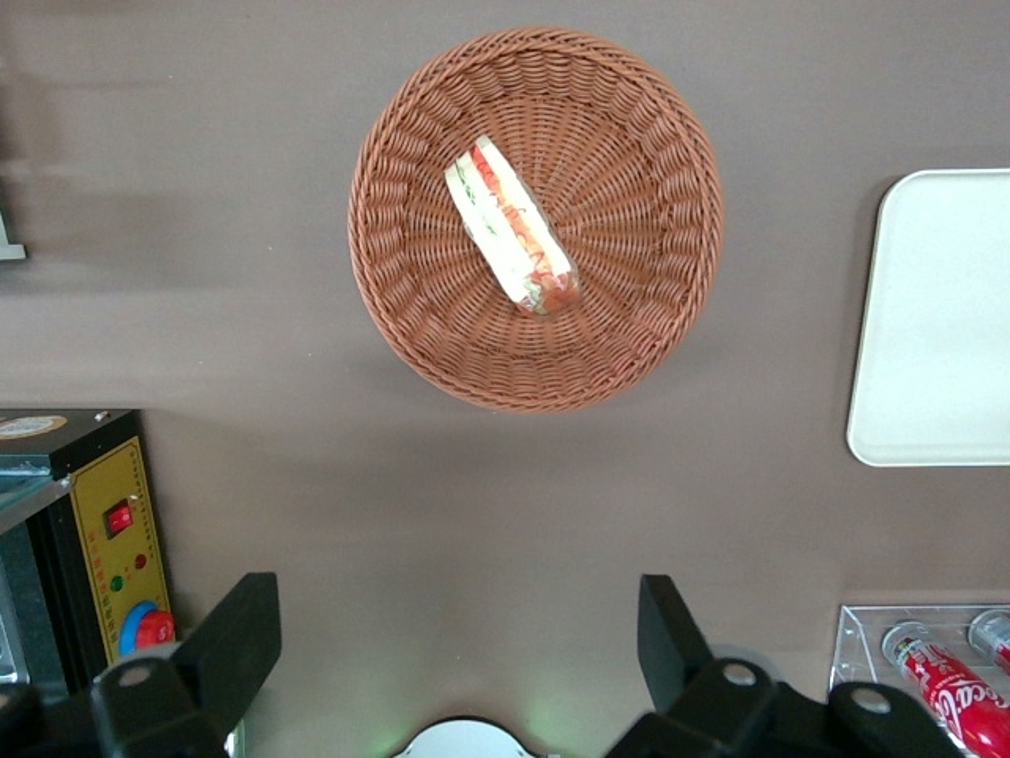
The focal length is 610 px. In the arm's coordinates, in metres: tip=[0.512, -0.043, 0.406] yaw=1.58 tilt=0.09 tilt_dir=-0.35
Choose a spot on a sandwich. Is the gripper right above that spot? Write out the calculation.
Sandwich: at (508, 225)
Going straight down, the gripper lands at: (506, 336)
Gap right in the image ≈ 0.006 m
Gap up in the image ≈ 0.096 m
Image right, in the arm's axes = (cos(yaw), sin(yaw)) = (cos(1.58), sin(1.58)) = (-0.009, 1.000)
Image up, in the arm's axes = (-sin(yaw), cos(yaw)) = (-1.000, -0.009)
Move = gap right × image right + gap up × image up = 0.006 × (-0.009, 1.000) + 0.096 × (-1.000, -0.009) = (-0.096, 0.005) m
New position = tip + move = (0.512, -0.043) + (-0.096, 0.005) = (0.416, -0.038) m
Distance to move = √((-0.096)² + 0.005²) = 0.096 m
Lined up (within 0.02 m)? 0.096 ≥ 0.02, so no
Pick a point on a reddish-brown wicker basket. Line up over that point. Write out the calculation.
Reddish-brown wicker basket: at (632, 315)
Going straight down, the gripper lands at: (506, 336)
Gap right in the image ≈ 0.110 m
Gap up in the image ≈ 0.019 m
Image right, in the arm's axes = (cos(yaw), sin(yaw)) = (cos(1.58), sin(1.58)) = (-0.009, 1.000)
Image up, in the arm's axes = (-sin(yaw), cos(yaw)) = (-1.000, -0.009)
Move = gap right × image right + gap up × image up = 0.110 × (-0.009, 1.000) + 0.019 × (-1.000, -0.009) = (-0.020, 0.110) m
New position = tip + move = (0.512, -0.043) + (-0.020, 0.110) = (0.492, 0.067) m
Distance to move = √((-0.020)² + 0.110²) = 0.112 m
Lined up before moving (within 0.02 m)? 0.112 ≥ 0.02, so no
